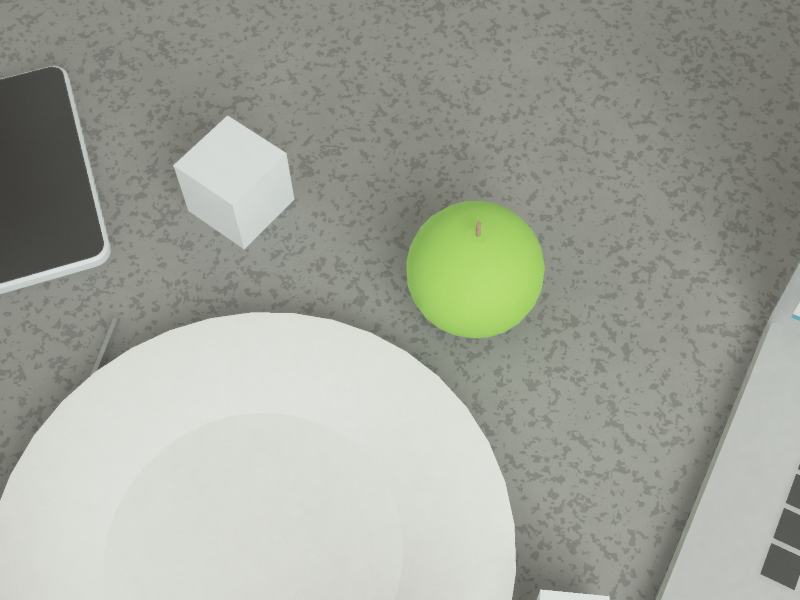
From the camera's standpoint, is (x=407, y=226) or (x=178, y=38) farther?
(x=178, y=38)

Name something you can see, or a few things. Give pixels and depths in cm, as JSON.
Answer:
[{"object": "cube", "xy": [235, 181], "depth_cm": 56.4}]

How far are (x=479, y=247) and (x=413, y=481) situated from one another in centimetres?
11.8

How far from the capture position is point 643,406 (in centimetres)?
54.3

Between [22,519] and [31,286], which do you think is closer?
[22,519]

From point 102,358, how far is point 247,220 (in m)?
0.106

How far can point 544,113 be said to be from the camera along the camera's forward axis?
63.8 cm

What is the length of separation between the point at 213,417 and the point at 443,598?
0.482ft

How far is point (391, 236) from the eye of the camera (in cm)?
59.6

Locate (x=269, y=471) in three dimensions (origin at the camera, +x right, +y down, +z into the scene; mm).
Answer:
(-64, 84, 524)

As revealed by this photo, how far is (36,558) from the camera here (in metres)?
0.497

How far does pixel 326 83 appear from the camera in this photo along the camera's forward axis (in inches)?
25.68

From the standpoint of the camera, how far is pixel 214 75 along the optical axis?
65.7 centimetres

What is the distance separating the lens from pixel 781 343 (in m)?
0.546

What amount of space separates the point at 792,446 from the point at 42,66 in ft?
1.600

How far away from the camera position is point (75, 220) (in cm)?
59.5

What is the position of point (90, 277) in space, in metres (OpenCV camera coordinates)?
(-0.170, -0.012, 0.586)

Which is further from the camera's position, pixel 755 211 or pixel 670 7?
pixel 670 7
